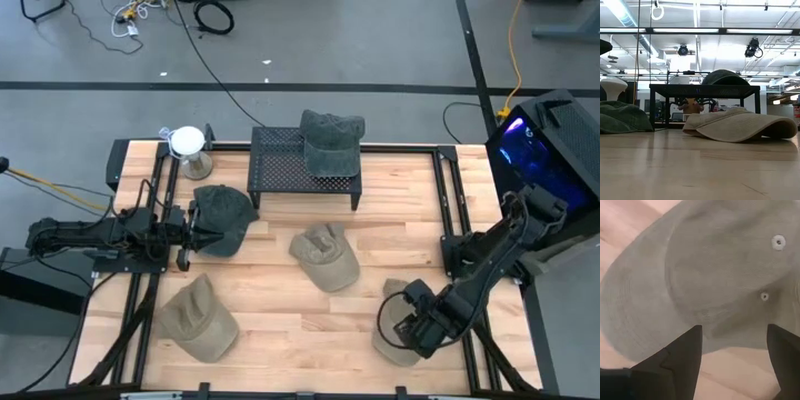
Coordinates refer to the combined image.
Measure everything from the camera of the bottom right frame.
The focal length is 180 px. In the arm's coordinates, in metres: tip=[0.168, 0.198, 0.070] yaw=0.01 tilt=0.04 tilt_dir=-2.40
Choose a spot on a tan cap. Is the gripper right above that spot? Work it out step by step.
Tan cap: at (720, 277)
Going straight down, the gripper lands at: (733, 309)
Error right in the image ≈ -0.011 m
Error up in the image ≈ 0.025 m
Image right, in the arm's axes = (cos(yaw), sin(yaw)) = (cos(0.01), sin(0.01)) = (1.000, 0.010)
Image up, in the arm's axes = (-sin(yaw), cos(yaw)) = (-0.010, 1.000)
Move = error right × image right + error up × image up = -0.011 × (1.000, 0.010) + 0.025 × (-0.010, 1.000) = (-0.011, 0.025) m
Target = tip + move = (0.168, 0.198) + (-0.011, 0.025) = (0.157, 0.223) m
Distance to move = √((-0.011)² + 0.025²) = 0.027 m
Lined up (within 0.02 m)? 0.027 ≥ 0.02, so no
